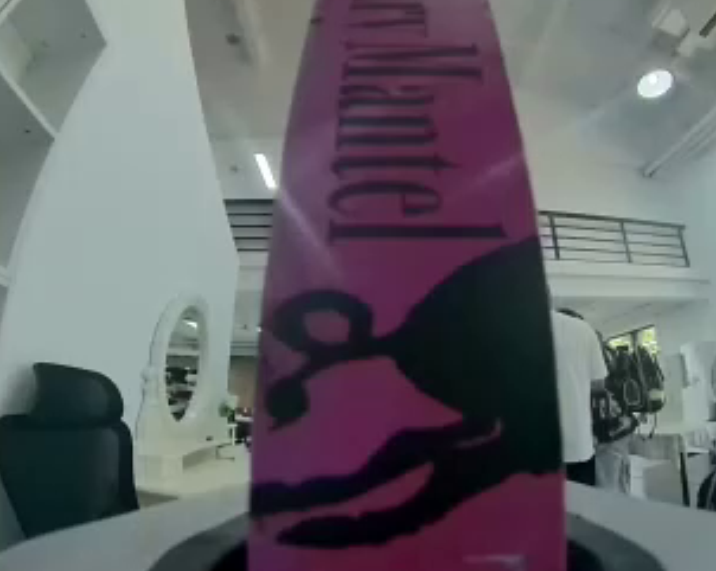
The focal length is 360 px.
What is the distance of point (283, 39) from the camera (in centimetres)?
382.5

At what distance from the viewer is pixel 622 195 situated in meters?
4.465

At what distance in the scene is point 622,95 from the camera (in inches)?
156.07

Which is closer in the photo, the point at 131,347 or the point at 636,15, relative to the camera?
the point at 131,347

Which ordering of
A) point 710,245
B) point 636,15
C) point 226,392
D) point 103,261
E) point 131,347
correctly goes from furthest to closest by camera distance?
point 710,245 > point 636,15 > point 226,392 > point 131,347 > point 103,261

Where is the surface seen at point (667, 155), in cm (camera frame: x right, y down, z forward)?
(487.2, -213.9, 435.6)

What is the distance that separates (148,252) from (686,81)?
21.096 ft

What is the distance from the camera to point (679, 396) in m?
3.785

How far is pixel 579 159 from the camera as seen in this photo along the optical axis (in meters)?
4.791

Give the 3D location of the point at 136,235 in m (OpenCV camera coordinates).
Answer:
(-0.868, -0.196, 1.298)

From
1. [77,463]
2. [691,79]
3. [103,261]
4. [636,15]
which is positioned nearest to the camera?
[77,463]

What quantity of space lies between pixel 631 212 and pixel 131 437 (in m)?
5.991

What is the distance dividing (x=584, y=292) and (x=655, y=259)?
1548 mm

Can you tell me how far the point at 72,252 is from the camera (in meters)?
0.939

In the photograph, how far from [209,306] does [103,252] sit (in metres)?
0.992

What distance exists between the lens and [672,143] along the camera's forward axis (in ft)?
14.336

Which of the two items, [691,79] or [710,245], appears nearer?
[691,79]

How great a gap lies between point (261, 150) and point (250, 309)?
2.298 meters

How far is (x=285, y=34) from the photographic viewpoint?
3780 mm

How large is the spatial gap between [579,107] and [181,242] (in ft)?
17.297

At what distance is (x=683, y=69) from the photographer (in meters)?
3.325

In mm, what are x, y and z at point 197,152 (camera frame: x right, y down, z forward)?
(-864, -711, 1806)

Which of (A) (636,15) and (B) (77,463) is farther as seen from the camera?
(A) (636,15)
